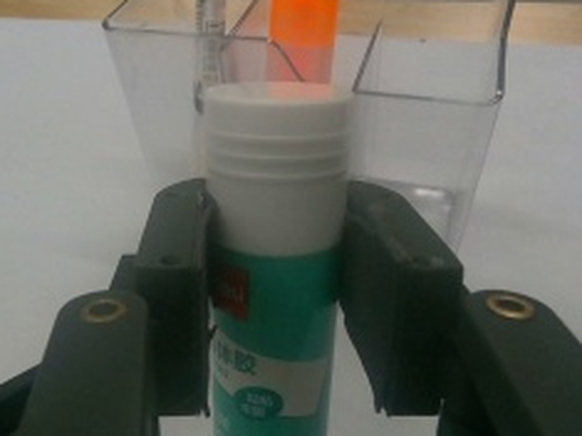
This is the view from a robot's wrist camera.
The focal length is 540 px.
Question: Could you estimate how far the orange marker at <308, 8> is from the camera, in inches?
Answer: Close to 8 inches.

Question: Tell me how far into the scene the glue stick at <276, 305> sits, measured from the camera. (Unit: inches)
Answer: 4 inches.

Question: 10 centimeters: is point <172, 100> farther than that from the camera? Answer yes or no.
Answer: yes

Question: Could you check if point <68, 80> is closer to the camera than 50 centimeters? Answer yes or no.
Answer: yes

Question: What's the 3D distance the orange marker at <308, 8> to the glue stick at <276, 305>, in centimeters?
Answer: Roughly 13 centimeters in a straight line.

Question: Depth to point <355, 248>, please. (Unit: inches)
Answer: About 4 inches from the camera.

